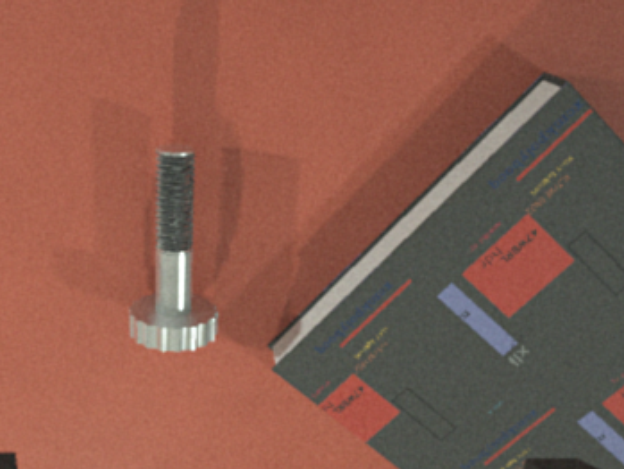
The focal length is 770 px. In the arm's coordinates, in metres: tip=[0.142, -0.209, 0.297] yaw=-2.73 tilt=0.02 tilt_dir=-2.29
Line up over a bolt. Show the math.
Bolt: pixel (174, 264)
Spot straight below the gripper: (223, 137)
Offset right in the picture ≈ -0.021 m
Offset up in the picture ≈ -0.045 m
Picture right, in the arm's axes = (cos(yaw), sin(yaw)) = (cos(-2.73), sin(-2.73)) = (-0.916, -0.400)
Picture up, in the arm's axes = (-sin(yaw), cos(yaw)) = (0.400, -0.916)
Move = offset right × picture right + offset up × picture up = -0.021 × (-0.916, -0.400) + (-0.045) × (0.400, -0.916) = (0.001, 0.050) m
New position = tip + move = (0.142, -0.209) + (0.001, 0.050) = (0.143, -0.159) m
Distance to move = √(0.001² + 0.050²) = 0.050 m
Lined up to begin with (within 0.02 m)? 0.050 ≥ 0.02, so no
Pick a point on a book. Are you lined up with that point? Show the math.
Book: pixel (501, 321)
Spot straight below the gripper: (223, 137)
Offset right in the picture ≈ 0.119 m
Offset up in the picture ≈ -0.072 m
Picture right, in the arm's axes = (cos(yaw), sin(yaw)) = (cos(-2.73), sin(-2.73)) = (-0.916, -0.400)
Picture up, in the arm's axes = (-sin(yaw), cos(yaw)) = (0.400, -0.916)
Move = offset right × picture right + offset up × picture up = 0.119 × (-0.916, -0.400) + (-0.072) × (0.400, -0.916) = (-0.138, 0.018) m
New position = tip + move = (0.142, -0.209) + (-0.138, 0.018) = (0.004, -0.191) m
Distance to move = √((-0.138)² + 0.018²) = 0.139 m
Lined up (within 0.02 m)? 0.139 ≥ 0.02, so no
